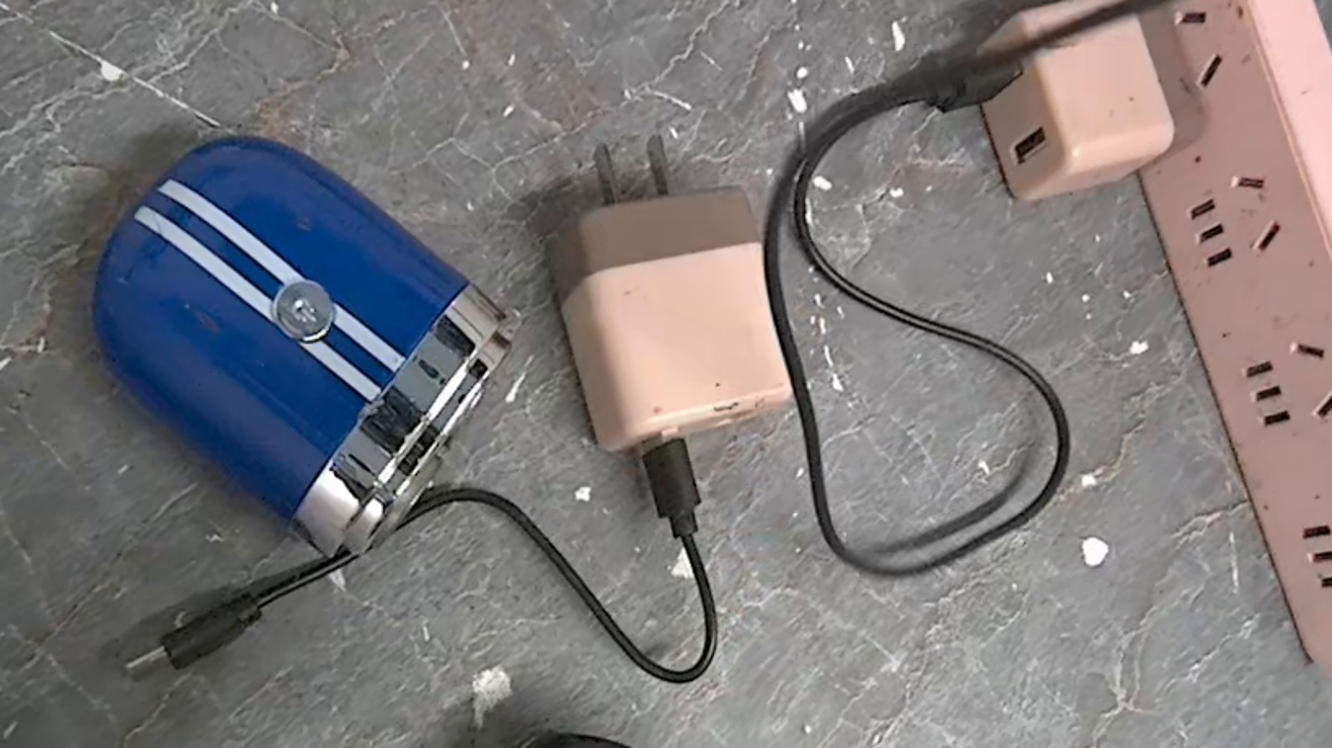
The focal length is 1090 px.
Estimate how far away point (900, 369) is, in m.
0.270
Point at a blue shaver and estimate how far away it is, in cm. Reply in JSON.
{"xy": [302, 338], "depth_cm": 19.3}
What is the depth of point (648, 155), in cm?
25.7
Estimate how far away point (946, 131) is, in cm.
28.5
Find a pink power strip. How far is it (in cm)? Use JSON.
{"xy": [1269, 209], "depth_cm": 27.2}
